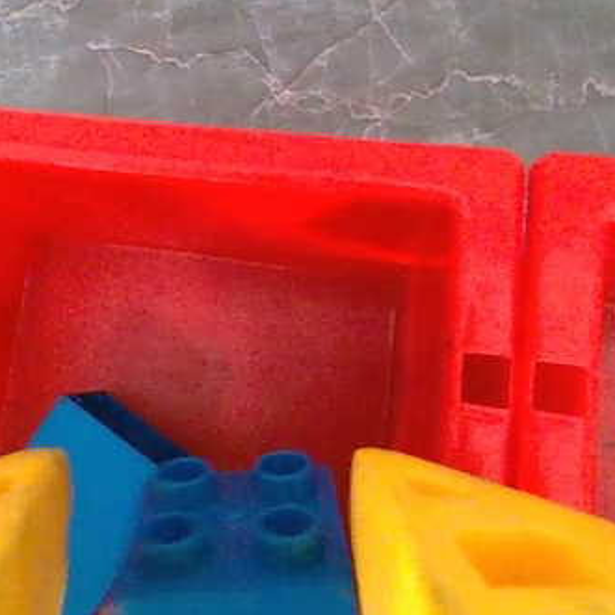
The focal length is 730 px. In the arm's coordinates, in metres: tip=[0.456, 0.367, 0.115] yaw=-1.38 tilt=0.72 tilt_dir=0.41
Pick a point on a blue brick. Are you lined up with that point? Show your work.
Blue brick: pixel (240, 562)
Spot straight below the gripper: (248, 462)
Error right in the image ≈ 0.001 m
Error up in the image ≈ -0.012 m
Image right, in the arm's axes = (cos(yaw), sin(yaw)) = (cos(-1.38), sin(-1.38)) = (0.190, -0.982)
Image up, in the arm's axes = (-sin(yaw), cos(yaw)) = (0.982, 0.190)
Move = error right * image right + error up * image up = 0.001 * (0.190, -0.982) + (-0.012) * (0.982, 0.190) = (-0.012, -0.003) m
Target = tip + move = (0.456, 0.367) + (-0.012, -0.003) = (0.444, 0.364) m
Length of the move = sqrt((-0.012)^2 + (-0.003)^2) = 0.012 m
Lined up (within 0.02 m)? 0.012 < 0.02, so yes
